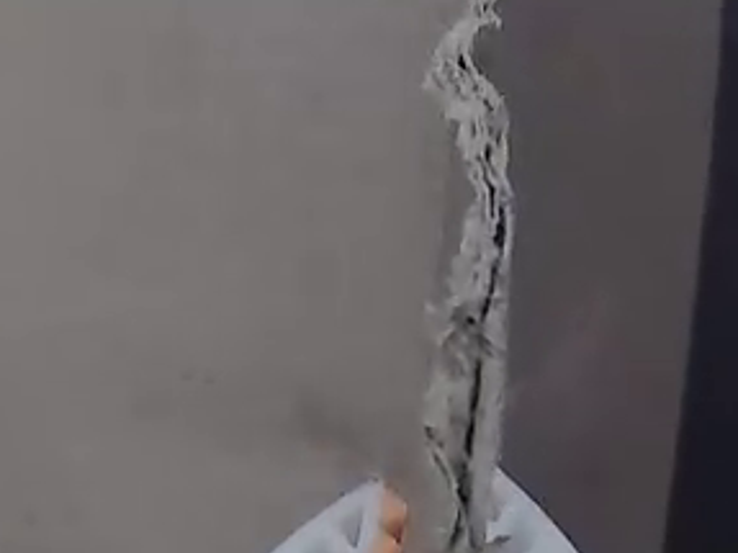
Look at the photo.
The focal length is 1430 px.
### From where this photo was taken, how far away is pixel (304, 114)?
20.5cm

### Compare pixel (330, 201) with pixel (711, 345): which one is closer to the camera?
pixel (330, 201)

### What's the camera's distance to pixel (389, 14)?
19.7cm

